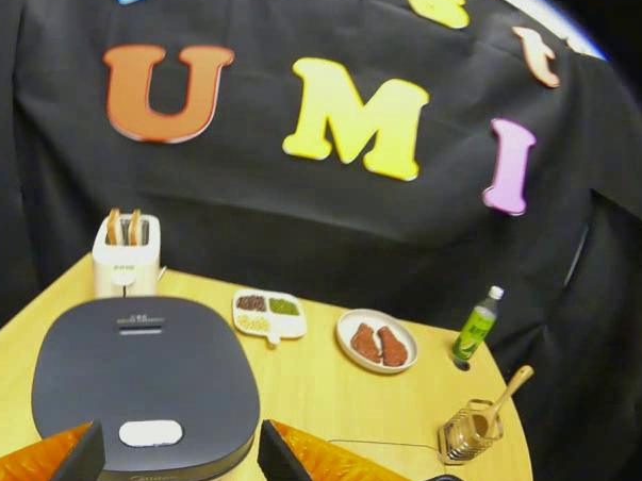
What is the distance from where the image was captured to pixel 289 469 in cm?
9.5

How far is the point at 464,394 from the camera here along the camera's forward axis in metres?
0.60

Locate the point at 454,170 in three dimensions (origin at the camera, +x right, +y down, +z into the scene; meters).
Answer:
(0.344, -0.199, 0.792)

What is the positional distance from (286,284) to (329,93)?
1.813 feet

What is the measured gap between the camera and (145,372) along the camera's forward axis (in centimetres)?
24.0

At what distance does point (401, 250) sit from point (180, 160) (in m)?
0.59

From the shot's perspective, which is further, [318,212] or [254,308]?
[318,212]

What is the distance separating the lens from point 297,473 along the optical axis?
89 millimetres

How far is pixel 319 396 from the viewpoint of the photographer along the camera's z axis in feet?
1.62

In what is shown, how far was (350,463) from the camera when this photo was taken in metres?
0.10

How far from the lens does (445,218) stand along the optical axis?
2.710 feet

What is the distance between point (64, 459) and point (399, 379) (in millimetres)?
612

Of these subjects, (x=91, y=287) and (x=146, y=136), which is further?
(x=146, y=136)

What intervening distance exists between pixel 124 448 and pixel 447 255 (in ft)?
2.83

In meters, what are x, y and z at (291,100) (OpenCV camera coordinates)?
(-0.041, -0.368, 0.735)

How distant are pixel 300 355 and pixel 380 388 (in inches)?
6.44

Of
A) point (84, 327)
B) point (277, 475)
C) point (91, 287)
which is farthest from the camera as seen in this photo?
point (91, 287)

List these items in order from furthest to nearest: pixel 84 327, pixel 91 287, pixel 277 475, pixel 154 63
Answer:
pixel 154 63, pixel 91 287, pixel 84 327, pixel 277 475

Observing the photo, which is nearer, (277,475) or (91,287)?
(277,475)

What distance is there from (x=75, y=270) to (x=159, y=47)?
0.65 m

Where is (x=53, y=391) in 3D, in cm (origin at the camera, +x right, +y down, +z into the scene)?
(-20.5, 13.6, 18.2)

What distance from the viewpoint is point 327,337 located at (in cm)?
65.2

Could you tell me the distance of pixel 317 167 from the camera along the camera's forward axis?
794 millimetres
